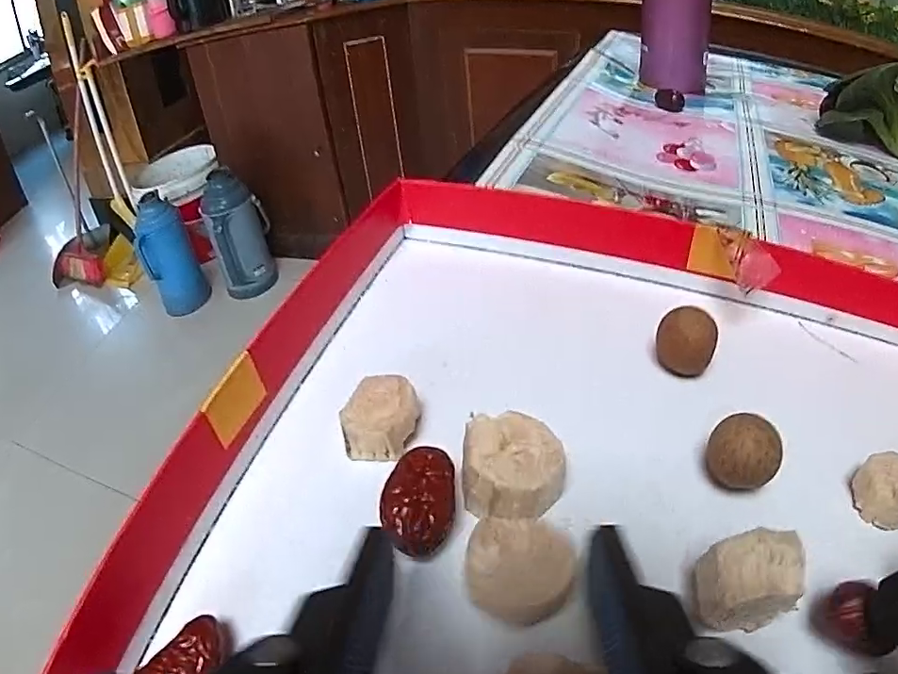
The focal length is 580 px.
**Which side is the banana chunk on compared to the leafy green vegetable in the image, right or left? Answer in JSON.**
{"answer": "left"}

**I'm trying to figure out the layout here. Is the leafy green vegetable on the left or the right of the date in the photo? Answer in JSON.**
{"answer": "right"}

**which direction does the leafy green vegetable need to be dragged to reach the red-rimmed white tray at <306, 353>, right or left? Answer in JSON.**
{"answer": "left"}

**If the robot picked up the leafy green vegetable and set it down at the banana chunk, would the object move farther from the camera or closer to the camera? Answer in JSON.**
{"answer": "closer"}

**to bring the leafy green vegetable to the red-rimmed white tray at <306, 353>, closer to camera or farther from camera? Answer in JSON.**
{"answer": "closer"}

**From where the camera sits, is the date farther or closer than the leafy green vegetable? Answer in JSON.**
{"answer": "closer"}

